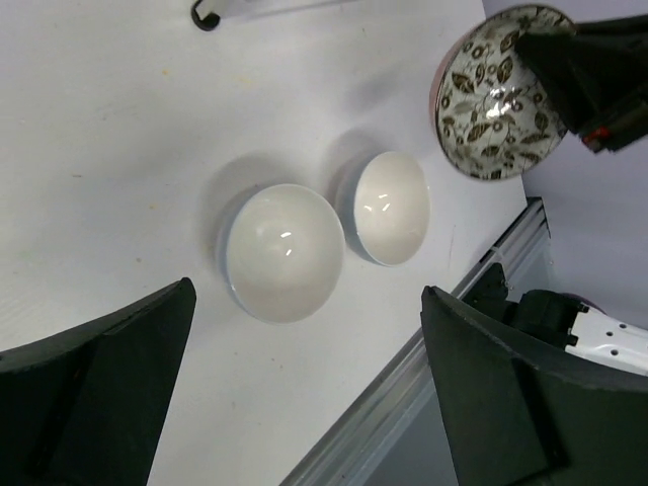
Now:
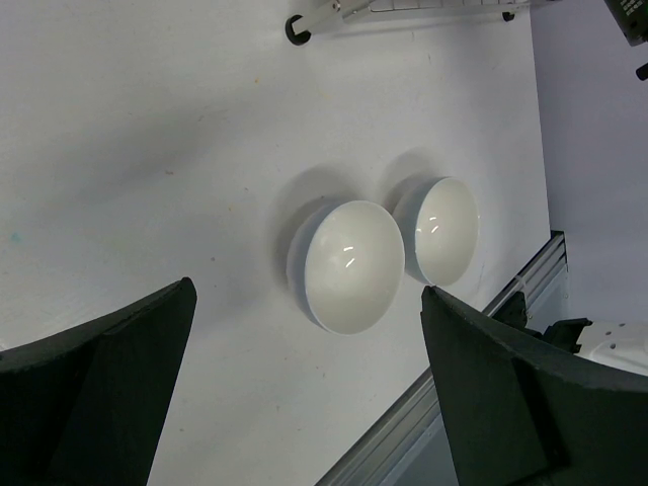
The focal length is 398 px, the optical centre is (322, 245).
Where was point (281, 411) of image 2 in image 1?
[238, 407]
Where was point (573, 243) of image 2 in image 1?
[554, 209]
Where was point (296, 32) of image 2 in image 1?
[201, 17]
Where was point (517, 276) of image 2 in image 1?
[493, 248]
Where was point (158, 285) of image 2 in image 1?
[79, 291]
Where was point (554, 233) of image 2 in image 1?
[531, 200]
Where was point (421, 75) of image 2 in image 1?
[356, 49]
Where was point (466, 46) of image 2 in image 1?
[405, 14]
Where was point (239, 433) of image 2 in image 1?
[192, 433]
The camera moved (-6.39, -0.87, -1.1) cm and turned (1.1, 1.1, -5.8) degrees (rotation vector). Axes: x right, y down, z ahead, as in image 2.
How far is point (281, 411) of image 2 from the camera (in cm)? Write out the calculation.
Same point in image 1: (238, 407)
Lens distortion: small
Without the rotation = (238, 407) rotated by (-1.1, -1.1, 5.8) degrees = (213, 407)
Shift in x = 213 - 281 = -68 px
Pixels from centre = 213 - 322 = -109 px
Depth = (focal length * move right - pixels from centre * move ahead) / shift = (398 * (-6.39) - (-109) * (-1.1)) / (-68) = (-2543.22 - 119.9) / (-68) = -2663.12 / (-68) = 39.2 cm
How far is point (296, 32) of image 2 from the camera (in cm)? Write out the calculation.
Same point in image 1: (201, 17)
Lens distortion: small
Without the rotation = (201, 17) rotated by (-1.1, -1.1, 5.8) degrees = (217, 15)
Shift in x = 217 - 296 = -79 px
Pixels from centre = 217 - 322 = -105 px
Depth = (focal length * move right - pixels from centre * move ahead) / shift = (398 * (-6.39) - (-105) * (-1.1)) / (-79) = (-2543.22 - 115.5) / (-79) = -2658.72 / (-79) = 33.7 cm
